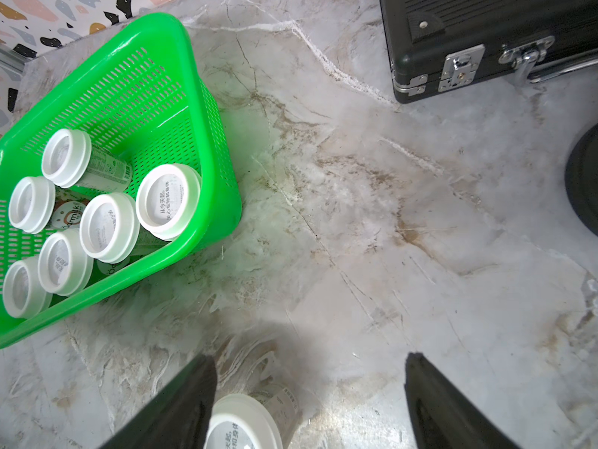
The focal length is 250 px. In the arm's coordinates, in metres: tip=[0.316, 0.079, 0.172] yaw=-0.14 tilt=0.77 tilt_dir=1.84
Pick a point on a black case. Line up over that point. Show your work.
Black case: at (493, 36)
Where the gripper would land: (371, 318)
Offset right in the image ≈ 0.108 m
Offset up in the image ≈ 0.197 m
Image right, in the arm's axes = (cos(yaw), sin(yaw)) = (cos(-0.14), sin(-0.14)) = (0.990, -0.140)
Image up, in the arm's axes = (-sin(yaw), cos(yaw)) = (0.140, 0.990)
Move = offset right × image right + offset up × image up = 0.108 × (0.990, -0.140) + 0.197 × (0.140, 0.990) = (0.135, 0.180) m
Target = tip + move = (0.316, 0.079) + (0.135, 0.180) = (0.451, 0.259) m
Distance to move = √(0.135² + 0.180²) = 0.225 m
Lined up before the move (within 0.02 m)? 0.225 ≥ 0.02, so no
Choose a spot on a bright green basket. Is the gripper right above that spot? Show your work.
Bright green basket: at (137, 97)
Where the gripper would land: (371, 318)
Offset right in the image ≈ -0.289 m
Offset up in the image ≈ 0.255 m
Image right, in the arm's axes = (cos(yaw), sin(yaw)) = (cos(-0.14), sin(-0.14)) = (0.990, -0.140)
Image up, in the arm's axes = (-sin(yaw), cos(yaw)) = (0.140, 0.990)
Move = offset right × image right + offset up × image up = -0.289 × (0.990, -0.140) + 0.255 × (0.140, 0.990) = (-0.250, 0.293) m
Target = tip + move = (0.316, 0.079) + (-0.250, 0.293) = (0.066, 0.372) m
Distance to move = √((-0.250)² + 0.293²) = 0.385 m
Lined up (within 0.02 m)? 0.385 ≥ 0.02, so no
